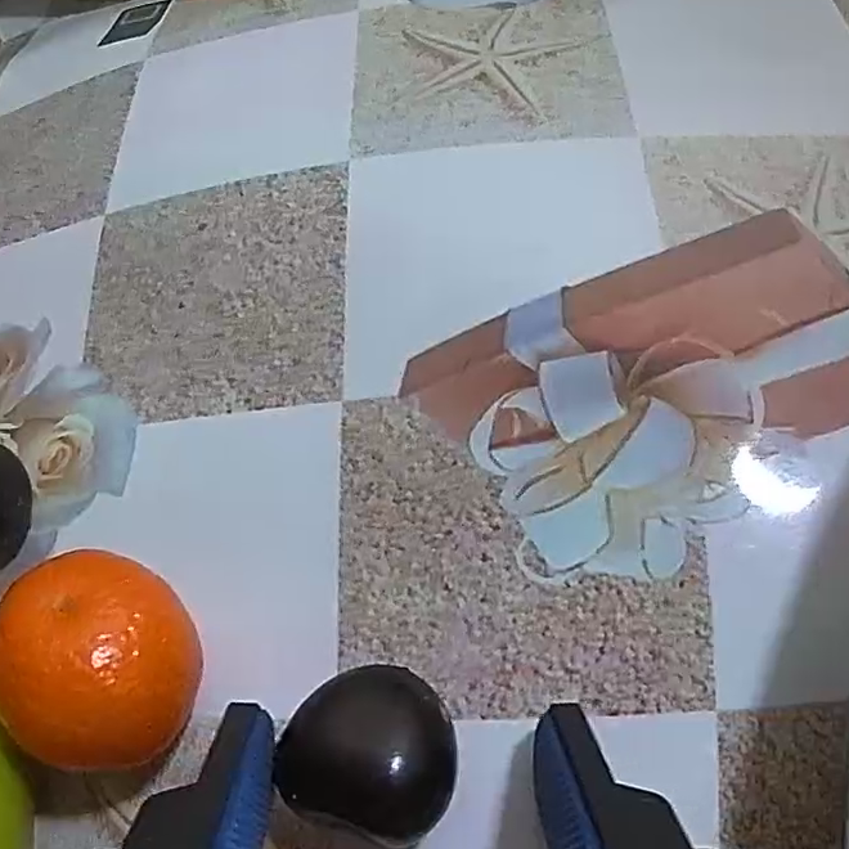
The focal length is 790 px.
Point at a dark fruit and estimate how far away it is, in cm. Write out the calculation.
Pixel: (368, 755)
Opposite edges: (293, 718), (454, 779)
Apparent span = √((454 - 293)² + (779 - 718)²) = 172 px
Actual span ≈ 2.6 cm
Depth = focal length · actual span / apparent span = 790 · 2.6 / 172 = 11.9 cm
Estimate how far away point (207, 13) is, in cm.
20.4
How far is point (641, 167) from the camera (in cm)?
15.3
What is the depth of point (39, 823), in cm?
14.4
